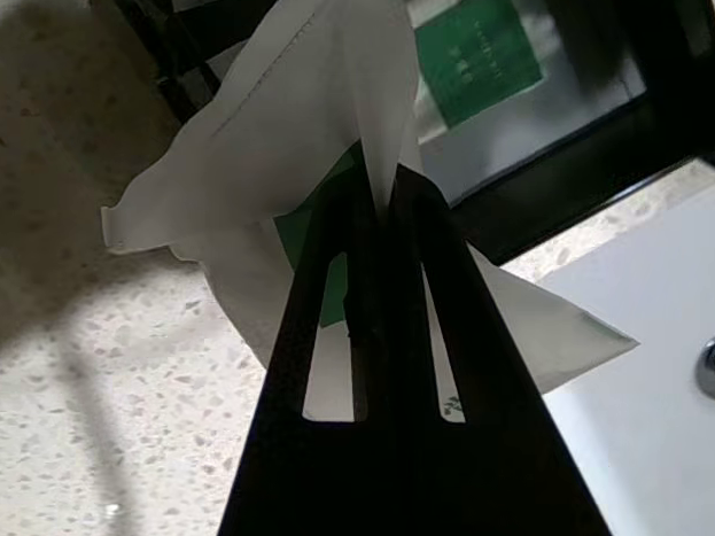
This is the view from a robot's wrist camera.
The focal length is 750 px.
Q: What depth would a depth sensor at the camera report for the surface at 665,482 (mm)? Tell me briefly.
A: Around 537 mm.
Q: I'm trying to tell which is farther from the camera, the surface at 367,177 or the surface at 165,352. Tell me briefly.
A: The farther one is the surface at 165,352.
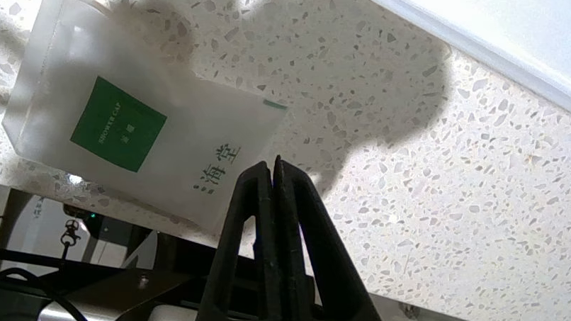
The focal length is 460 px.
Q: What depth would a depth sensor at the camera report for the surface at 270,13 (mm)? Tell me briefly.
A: Around 179 mm.
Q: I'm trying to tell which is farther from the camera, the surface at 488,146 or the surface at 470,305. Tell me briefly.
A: The farther one is the surface at 470,305.
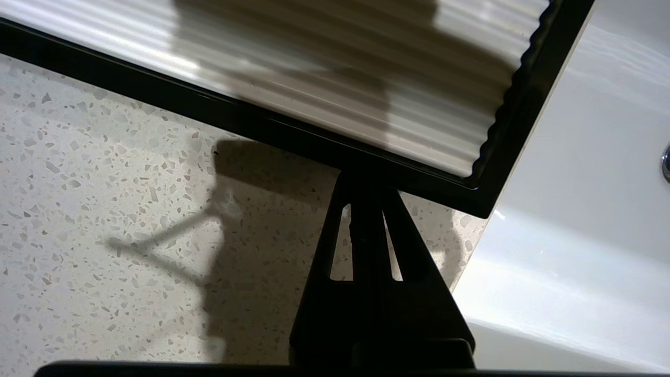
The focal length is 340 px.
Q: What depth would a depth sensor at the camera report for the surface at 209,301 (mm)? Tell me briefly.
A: Around 187 mm.
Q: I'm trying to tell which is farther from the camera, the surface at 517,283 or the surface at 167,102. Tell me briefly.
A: The farther one is the surface at 517,283.
